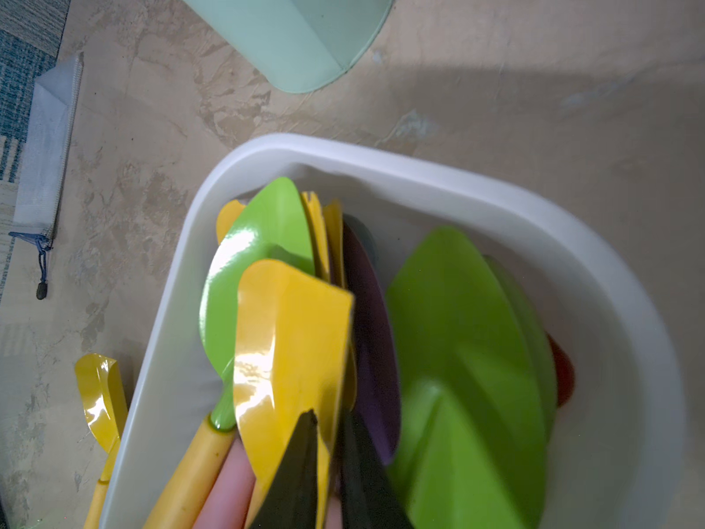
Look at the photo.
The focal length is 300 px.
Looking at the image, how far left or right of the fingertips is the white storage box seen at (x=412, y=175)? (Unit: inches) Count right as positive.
+1
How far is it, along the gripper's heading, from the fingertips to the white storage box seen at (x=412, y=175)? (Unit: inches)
1
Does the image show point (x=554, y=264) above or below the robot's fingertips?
above
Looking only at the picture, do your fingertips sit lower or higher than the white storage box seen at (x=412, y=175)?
lower
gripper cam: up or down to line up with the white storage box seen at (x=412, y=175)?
up
